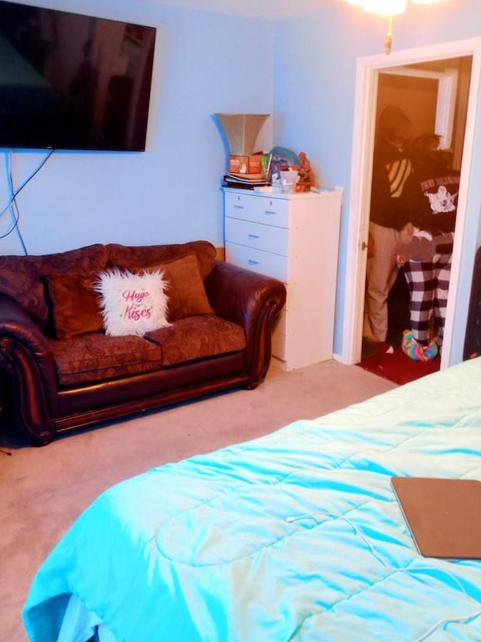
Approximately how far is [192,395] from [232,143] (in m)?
1.88

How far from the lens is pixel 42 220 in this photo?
3483mm

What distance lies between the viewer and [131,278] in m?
3.32

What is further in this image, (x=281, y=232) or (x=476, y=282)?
(x=281, y=232)

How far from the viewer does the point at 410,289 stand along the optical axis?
4.01 m

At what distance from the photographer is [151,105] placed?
3.72m

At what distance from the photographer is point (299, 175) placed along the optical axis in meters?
3.76

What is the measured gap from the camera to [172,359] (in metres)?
3.11

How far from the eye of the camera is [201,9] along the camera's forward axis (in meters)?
3.70

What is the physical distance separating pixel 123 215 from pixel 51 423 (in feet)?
5.21

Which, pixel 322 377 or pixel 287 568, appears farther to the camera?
pixel 322 377

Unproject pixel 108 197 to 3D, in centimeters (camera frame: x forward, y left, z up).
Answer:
(370, 90, 84)

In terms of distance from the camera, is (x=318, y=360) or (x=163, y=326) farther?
(x=318, y=360)

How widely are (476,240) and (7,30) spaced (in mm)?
2845

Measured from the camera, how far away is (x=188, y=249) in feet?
12.5

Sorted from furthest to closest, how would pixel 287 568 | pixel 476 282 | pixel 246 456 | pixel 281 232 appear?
1. pixel 281 232
2. pixel 476 282
3. pixel 246 456
4. pixel 287 568

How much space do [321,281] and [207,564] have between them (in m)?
2.94

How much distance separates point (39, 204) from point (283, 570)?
3015 millimetres

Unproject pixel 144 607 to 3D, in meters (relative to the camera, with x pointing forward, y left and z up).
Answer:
(1.08, 0.19, -0.56)

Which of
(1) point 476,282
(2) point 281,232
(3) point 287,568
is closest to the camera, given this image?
(3) point 287,568

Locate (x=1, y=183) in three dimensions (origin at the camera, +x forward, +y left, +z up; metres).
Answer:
(3.29, 1.44, 0.83)

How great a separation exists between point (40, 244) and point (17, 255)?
17 cm

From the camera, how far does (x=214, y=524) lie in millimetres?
1177
